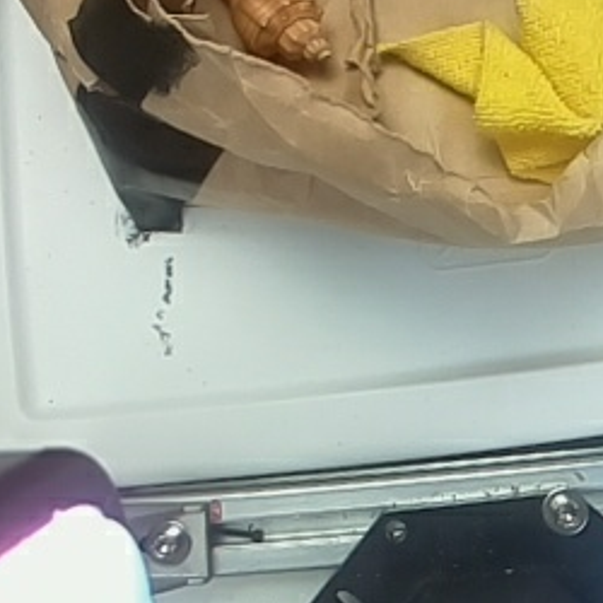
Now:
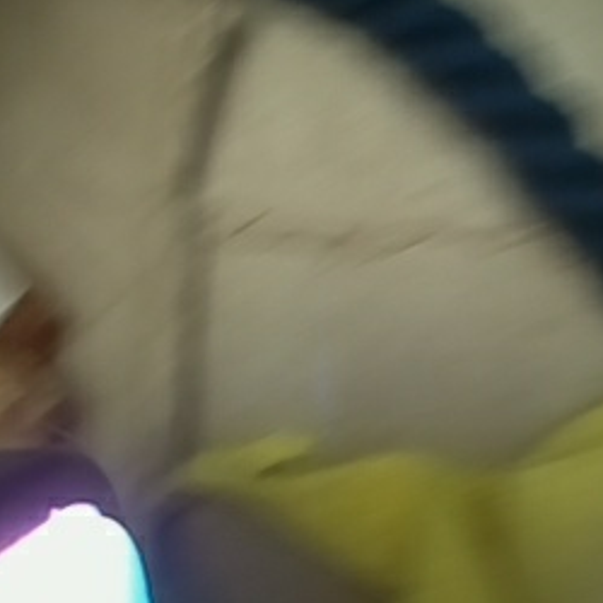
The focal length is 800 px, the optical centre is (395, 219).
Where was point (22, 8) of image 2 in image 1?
out of view
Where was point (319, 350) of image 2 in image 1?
[428, 0]
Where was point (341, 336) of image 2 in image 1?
out of view
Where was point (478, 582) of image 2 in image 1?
[511, 49]
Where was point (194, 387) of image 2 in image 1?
[374, 21]
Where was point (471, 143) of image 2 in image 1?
out of view
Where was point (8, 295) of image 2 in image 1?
out of view
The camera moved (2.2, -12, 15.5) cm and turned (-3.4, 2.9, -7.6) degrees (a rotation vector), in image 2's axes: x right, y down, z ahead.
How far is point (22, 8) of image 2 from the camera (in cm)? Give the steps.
Match in image 1: out of view, so can't triangulate
Depth by eye ≈ 13.4 cm
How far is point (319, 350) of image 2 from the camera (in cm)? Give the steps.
Match in image 1: (428, 0)
Lens distortion: small
Corrected for the turn = (428, 0) rotated by (3.4, -2.9, 7.6) degrees = (420, -48)
Disparity in y = -48 - 350 = -398 px
Pixels from centre = -48 - 219 = -267 px
Depth = (focal length × move down - pixels from centre × move ahead) / disparity = (800 × (-12) - (-267) × 15.5) / (-398) = (-9600 - (-4138.5)) / (-398) = -5461.5 / (-398) = 13.7 cm
